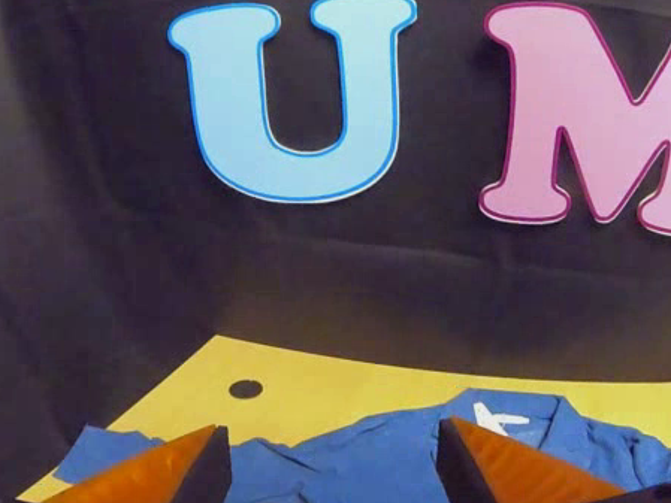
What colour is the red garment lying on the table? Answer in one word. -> Blue
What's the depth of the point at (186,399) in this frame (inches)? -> 27.3
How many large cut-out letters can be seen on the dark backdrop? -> Two large letters can be seen on the backdrop.
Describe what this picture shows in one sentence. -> A blue garment lies on a yellow surface between two orange and black gripper fingers, with a light blue U and a pink M on a dark backdrop behind.
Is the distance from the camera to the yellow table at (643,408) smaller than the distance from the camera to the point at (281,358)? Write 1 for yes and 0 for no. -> 1
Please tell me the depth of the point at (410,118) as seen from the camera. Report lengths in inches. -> 21.0
